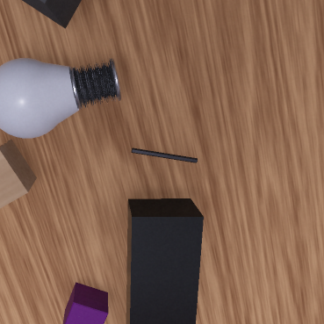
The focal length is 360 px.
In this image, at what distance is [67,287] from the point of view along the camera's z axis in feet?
0.868

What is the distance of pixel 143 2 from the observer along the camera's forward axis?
226 millimetres

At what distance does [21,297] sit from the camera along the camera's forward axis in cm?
26.1

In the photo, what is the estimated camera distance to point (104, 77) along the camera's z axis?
0.204m

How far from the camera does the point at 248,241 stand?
27.8 centimetres

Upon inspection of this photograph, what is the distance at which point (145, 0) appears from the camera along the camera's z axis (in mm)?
226

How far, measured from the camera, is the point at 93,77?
0.200 m

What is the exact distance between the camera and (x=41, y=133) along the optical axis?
203 millimetres
